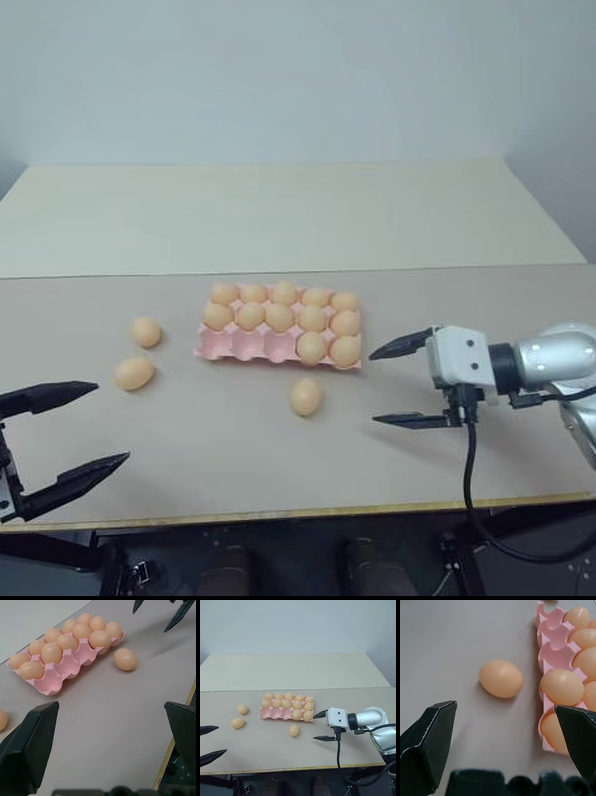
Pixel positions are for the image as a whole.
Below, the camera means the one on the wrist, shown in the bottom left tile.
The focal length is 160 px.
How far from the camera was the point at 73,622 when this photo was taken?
35.7cm

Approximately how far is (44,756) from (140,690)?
0.23m

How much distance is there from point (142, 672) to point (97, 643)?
0.10 metres

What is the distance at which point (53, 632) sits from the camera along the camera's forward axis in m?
0.34

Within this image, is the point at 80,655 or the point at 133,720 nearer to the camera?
the point at 133,720

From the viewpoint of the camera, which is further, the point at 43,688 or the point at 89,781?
the point at 43,688

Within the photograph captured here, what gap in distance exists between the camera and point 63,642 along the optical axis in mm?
309

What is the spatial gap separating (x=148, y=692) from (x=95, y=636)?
14.6 cm

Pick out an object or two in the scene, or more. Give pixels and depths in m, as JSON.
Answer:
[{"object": "egg carton", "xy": [62, 671], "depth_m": 0.296}]

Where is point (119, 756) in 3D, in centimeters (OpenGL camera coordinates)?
(2.8, -7.6, -20.9)

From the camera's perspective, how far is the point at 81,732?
0.770 feet

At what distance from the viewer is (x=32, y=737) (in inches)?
2.51

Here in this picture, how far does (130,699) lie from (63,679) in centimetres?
11.6

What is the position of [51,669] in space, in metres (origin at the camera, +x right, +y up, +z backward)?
(-0.082, 0.050, -0.284)

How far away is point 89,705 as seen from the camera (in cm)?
26.3

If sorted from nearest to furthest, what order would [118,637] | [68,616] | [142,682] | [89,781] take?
[89,781] → [142,682] → [118,637] → [68,616]

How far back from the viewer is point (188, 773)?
0.262ft

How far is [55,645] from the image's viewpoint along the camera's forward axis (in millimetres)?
303
